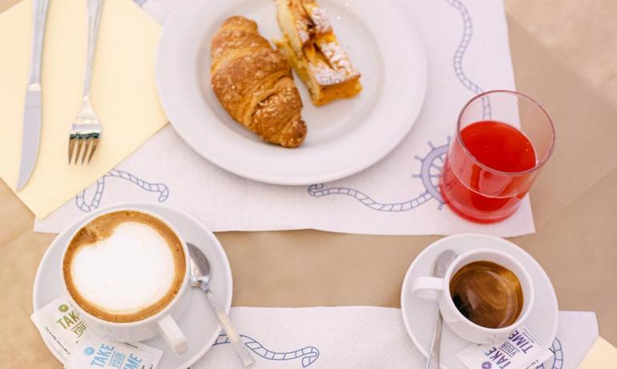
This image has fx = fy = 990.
### Guess how far the croissant seen at (256, 83) is from the lens. Use a full sentence.
The camera sees the croissant seen at (256, 83) at a depth of 761 millimeters.

### What gripper opening do I need for the red drink seen at (495, 156)? Use a full sentence.
A grasp on the red drink seen at (495, 156) requires a jaw opening of about 64 millimeters.

### To pick up the croissant seen at (256, 83), how wide is it across? Use a full sentence.
Side to side, the width of the croissant seen at (256, 83) is about 59 millimeters.

### length the red drink seen at (495, 156) please
Use a full sentence.
The actual length of the red drink seen at (495, 156) is close to 100 millimeters.

### If you measured the croissant seen at (256, 83) with a tape, what would you get along its longest side? Use a full sentence.
The span of the croissant seen at (256, 83) along its longest direction is 108 millimeters.

### How long would a straight line from the red drink seen at (495, 156) to the croissant seen at (256, 83) be? Use a full sentence.
The red drink seen at (495, 156) and the croissant seen at (256, 83) are 189 millimeters apart.

